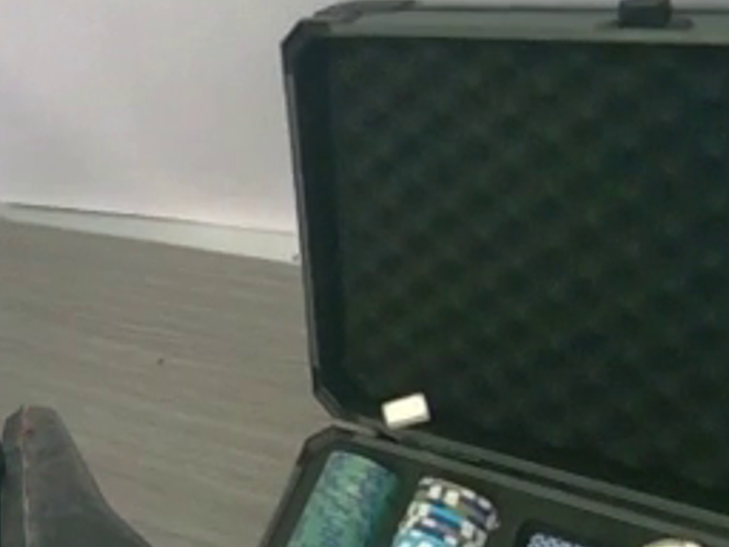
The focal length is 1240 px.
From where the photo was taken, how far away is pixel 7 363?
0.862 m

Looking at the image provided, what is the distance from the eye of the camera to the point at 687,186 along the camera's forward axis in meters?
0.541

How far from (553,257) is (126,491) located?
318mm

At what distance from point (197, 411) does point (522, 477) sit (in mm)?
234

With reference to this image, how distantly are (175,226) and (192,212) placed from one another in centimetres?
1.5

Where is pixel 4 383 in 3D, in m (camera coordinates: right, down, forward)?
(-0.254, 0.078, 0.849)

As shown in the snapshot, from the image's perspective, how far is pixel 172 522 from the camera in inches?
28.93

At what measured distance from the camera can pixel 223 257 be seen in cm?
83.2

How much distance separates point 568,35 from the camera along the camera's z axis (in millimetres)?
520

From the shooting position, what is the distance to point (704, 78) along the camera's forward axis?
0.516 meters

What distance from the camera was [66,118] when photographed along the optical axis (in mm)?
812

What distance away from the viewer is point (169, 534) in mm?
733

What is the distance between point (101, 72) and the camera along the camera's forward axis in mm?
739

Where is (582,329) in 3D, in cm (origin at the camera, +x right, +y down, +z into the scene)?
(9.0, 2.5, 59.1)

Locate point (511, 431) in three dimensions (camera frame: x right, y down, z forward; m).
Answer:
(0.064, 0.075, 0.625)
